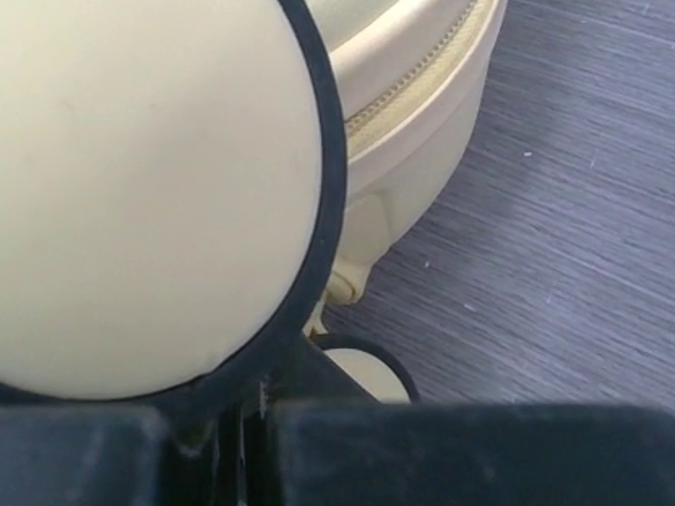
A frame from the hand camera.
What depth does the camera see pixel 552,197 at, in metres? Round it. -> About 0.27 metres.
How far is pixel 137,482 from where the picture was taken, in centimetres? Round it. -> About 3 centimetres.
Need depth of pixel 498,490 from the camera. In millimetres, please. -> About 34 millimetres.
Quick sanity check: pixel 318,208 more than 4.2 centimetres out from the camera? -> Yes.
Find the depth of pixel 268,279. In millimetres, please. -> About 77 millimetres.
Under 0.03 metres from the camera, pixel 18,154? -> No.
